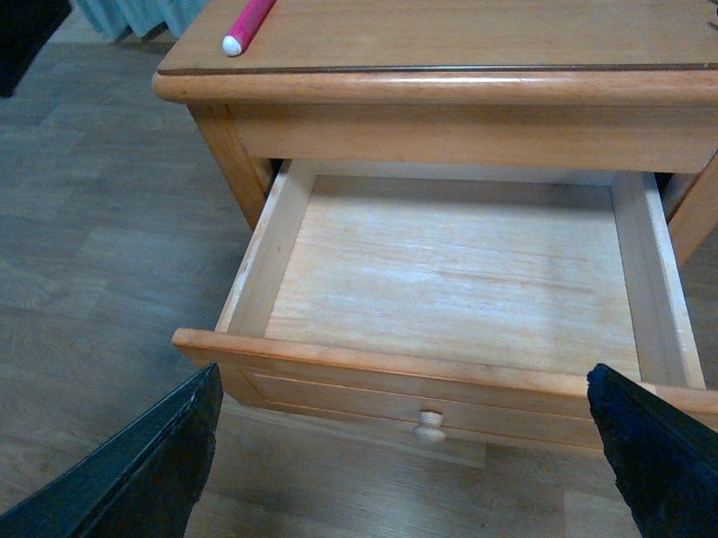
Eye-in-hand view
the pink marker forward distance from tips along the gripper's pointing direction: 33.0 cm
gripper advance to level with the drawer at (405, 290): 29.4 cm
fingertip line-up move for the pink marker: left: 10.3 cm; up: 6.1 cm
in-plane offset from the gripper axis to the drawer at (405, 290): right: 3.6 cm; down: 16.2 cm
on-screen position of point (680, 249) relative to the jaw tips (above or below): above
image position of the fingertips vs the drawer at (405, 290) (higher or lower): lower
